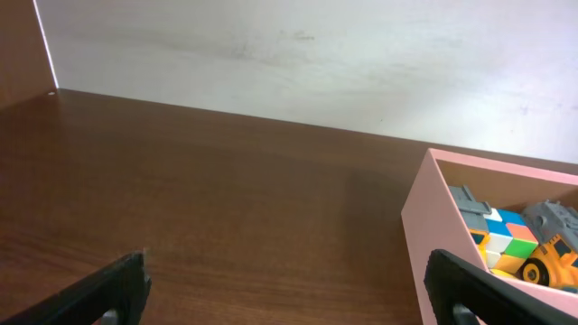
How far does the cube at column 500, row 236 sit from the gripper fingertips? Give it in centimeters.
30.8
Sideways, where's the box at column 512, row 185 compared to the fingertips? Give it in centimeters.
right: 26.5
Robot self-check: advance 10 centimetres in gripper direction; still short of the box at column 512, row 185? Reply YES or NO.
YES
